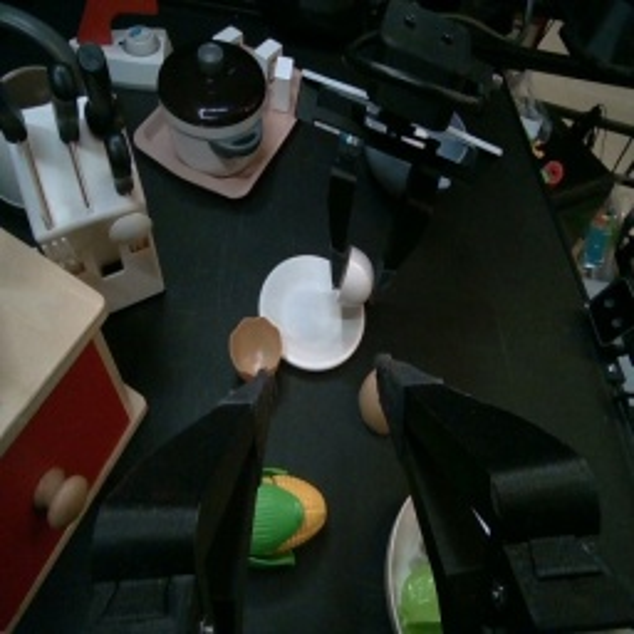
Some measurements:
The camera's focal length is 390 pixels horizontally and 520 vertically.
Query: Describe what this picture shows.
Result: Black robot grippers reach over a dark table set with toy kitchen items, including a small white plate, eggshell-like pieces, a toy corn cob, a lidded pot and a knife block.
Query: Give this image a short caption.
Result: Robot grippers over a toy kitchen table
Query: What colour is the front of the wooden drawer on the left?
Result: Red
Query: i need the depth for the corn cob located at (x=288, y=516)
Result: 0.28 m
